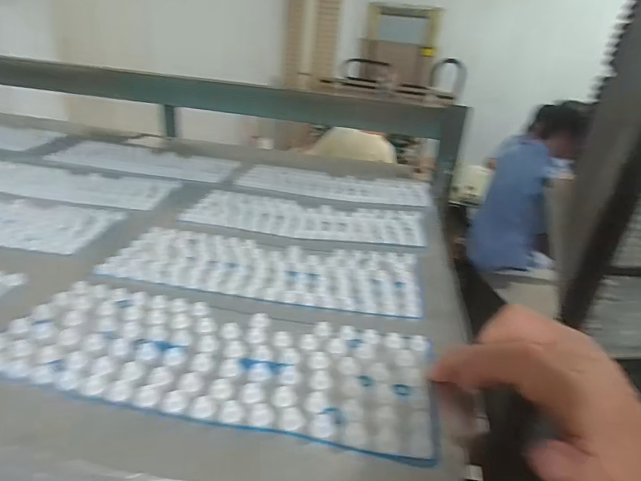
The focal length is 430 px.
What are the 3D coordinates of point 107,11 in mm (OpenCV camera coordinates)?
(-1152, -1239, 2308)

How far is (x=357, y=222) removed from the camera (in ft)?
1.646

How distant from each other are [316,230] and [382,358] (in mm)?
222

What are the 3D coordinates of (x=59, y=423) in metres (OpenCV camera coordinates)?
(-0.133, 0.093, 0.218)

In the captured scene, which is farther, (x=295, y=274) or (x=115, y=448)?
(x=295, y=274)

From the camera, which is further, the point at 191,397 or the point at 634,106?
the point at 634,106

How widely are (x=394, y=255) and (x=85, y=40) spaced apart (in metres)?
2.595

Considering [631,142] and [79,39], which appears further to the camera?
[79,39]

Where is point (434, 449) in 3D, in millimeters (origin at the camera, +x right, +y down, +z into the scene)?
(56, 102, 209)

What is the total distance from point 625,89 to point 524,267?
0.826 metres

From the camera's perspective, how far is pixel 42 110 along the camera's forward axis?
1409mm

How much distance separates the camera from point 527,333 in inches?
9.33

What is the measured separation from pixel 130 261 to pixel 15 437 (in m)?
0.187

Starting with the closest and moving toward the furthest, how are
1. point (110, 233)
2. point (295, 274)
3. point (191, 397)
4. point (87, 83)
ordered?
point (191, 397) → point (295, 274) → point (110, 233) → point (87, 83)

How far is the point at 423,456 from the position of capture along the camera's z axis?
20.5 centimetres

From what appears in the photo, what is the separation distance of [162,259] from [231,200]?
0.171 m

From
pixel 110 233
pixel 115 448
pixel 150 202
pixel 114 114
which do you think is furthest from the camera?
pixel 114 114

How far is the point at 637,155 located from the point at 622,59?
267mm

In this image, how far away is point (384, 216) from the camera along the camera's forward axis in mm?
523

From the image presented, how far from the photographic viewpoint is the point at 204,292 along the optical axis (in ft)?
1.121

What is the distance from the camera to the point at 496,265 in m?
1.899

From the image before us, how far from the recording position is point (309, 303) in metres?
0.343

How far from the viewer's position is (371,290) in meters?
0.362
